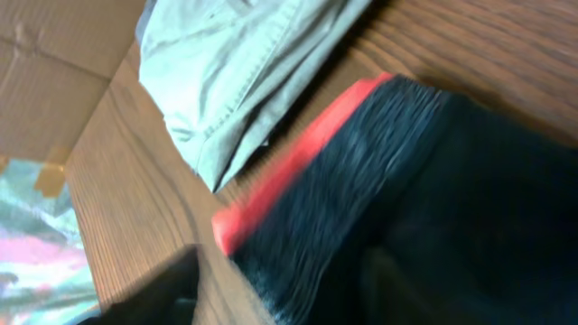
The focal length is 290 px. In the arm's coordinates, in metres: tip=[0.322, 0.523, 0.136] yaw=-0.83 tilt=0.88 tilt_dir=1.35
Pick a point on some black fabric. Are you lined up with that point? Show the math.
Black fabric: pixel (426, 212)
Spot straight below the gripper: (400, 252)
Gap right in the image ≈ 0.028 m
Gap up in the image ≈ 0.023 m
Image right, in the arm's axes = (cos(yaw), sin(yaw)) = (cos(-0.83), sin(-0.83)) = (0.675, -0.738)
Image up, in the arm's axes = (-sin(yaw), cos(yaw)) = (0.738, 0.675)
Move = gap right × image right + gap up × image up = 0.028 × (0.675, -0.738) + 0.023 × (0.738, 0.675) = (0.036, -0.005) m
Target = tip + move = (0.322, 0.523) + (0.036, -0.005) = (0.358, 0.518) m
Distance to move = √(0.036² + (-0.005)²) = 0.036 m
Lined up (within 0.02 m)? 0.036 ≥ 0.02, so no
